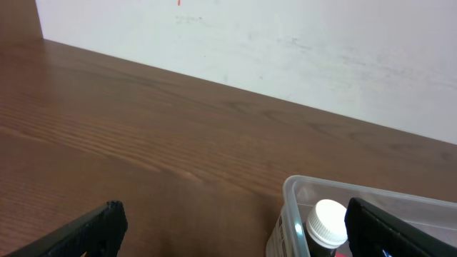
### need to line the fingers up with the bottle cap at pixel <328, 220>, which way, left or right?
Right, I think.

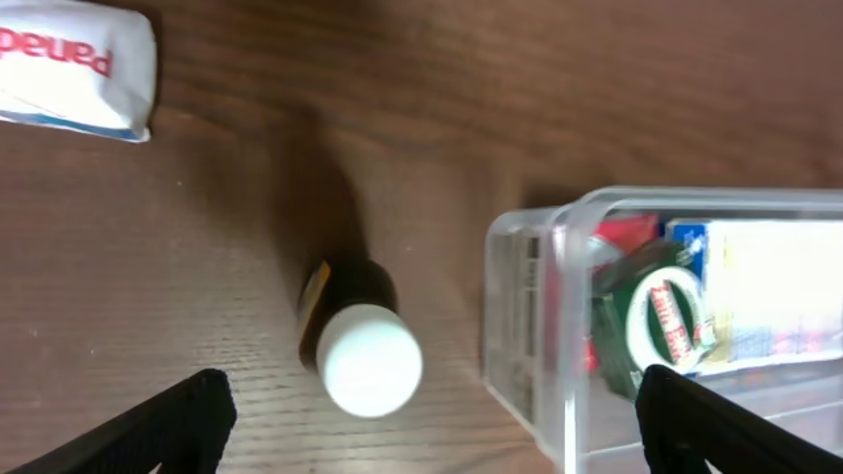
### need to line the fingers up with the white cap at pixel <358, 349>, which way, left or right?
Left, I think.

